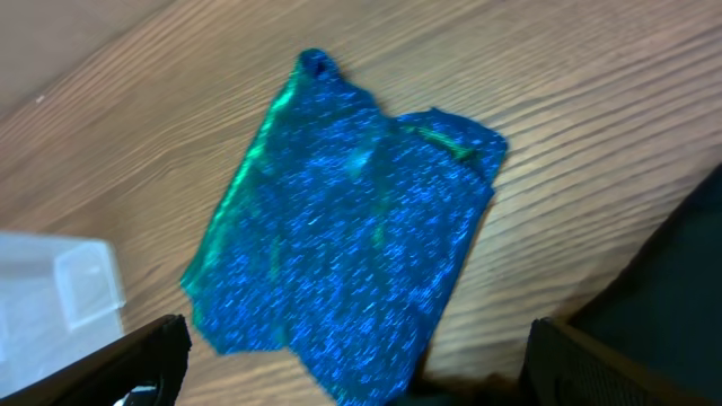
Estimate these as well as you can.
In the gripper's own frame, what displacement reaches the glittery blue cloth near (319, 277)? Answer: 1.2 in to the left / 4.0 in down / 6.4 in forward
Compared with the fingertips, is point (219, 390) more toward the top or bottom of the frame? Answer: Bottom
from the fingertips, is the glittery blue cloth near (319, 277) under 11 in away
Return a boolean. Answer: True
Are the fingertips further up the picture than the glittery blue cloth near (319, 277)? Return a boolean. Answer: False
